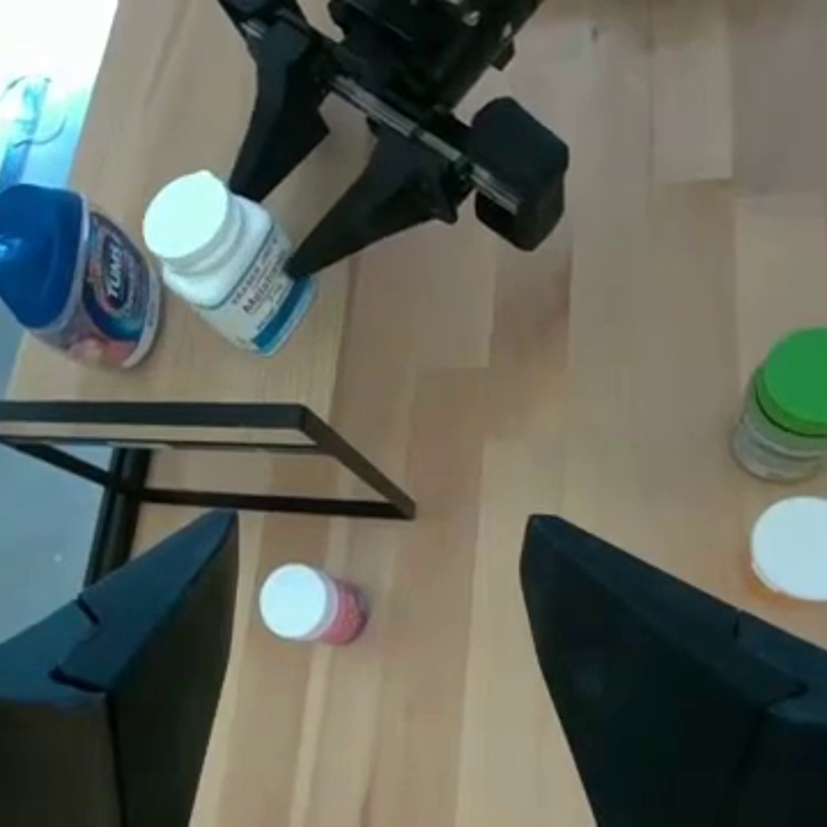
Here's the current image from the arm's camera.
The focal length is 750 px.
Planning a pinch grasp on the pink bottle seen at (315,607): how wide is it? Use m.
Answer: Just about 0.039 meters.
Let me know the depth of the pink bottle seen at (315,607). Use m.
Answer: Depth: 0.382 meters.
